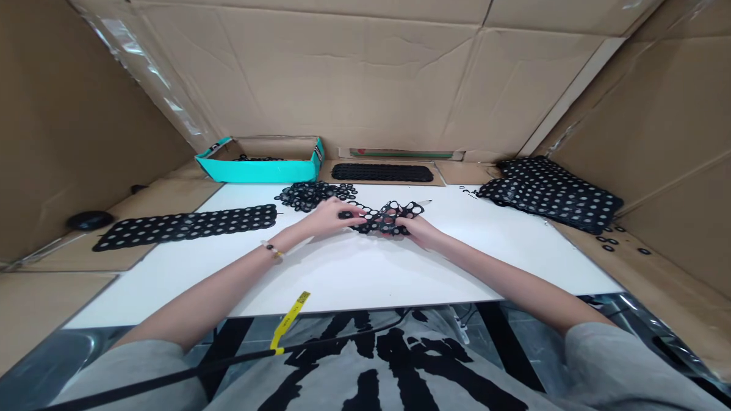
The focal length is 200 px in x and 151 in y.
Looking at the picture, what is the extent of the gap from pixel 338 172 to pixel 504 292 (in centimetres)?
54.5

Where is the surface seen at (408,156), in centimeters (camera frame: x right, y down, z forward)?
(17.9, -27.0, 79.2)

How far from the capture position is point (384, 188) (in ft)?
1.898

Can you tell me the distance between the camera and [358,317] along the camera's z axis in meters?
0.370

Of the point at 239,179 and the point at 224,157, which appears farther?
the point at 224,157

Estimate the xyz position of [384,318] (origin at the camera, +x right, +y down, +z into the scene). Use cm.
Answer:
(3.5, 26.7, 35.7)

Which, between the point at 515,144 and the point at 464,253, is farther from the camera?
the point at 515,144

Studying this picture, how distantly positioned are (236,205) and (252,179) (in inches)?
4.25

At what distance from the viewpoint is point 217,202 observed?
516 millimetres

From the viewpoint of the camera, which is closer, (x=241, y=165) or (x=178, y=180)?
(x=241, y=165)

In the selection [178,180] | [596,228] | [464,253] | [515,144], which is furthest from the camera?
[515,144]

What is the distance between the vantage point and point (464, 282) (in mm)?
339

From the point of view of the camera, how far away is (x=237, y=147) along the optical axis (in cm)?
66.7

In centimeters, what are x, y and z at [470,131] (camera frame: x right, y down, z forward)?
(35.1, -33.0, 62.6)

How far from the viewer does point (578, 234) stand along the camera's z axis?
433 mm

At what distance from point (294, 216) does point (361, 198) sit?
180 mm

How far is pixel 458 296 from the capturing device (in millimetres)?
323

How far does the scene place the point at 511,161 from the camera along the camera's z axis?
661 millimetres

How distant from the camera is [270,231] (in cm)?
44.0

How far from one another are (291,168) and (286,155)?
21.3 cm

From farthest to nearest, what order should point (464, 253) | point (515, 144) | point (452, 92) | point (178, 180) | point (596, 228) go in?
1. point (515, 144)
2. point (178, 180)
3. point (452, 92)
4. point (596, 228)
5. point (464, 253)

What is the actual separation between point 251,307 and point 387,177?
0.498m

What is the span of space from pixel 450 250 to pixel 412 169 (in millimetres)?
410
